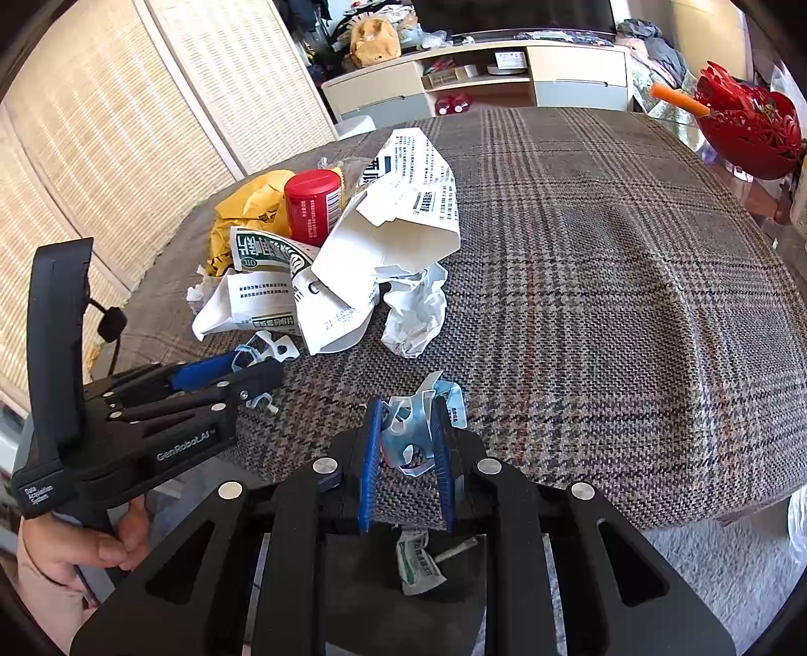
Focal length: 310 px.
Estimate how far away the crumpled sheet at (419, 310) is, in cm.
18.5
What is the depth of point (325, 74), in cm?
130.0
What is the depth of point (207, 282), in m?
0.256
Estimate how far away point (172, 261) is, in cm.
44.9
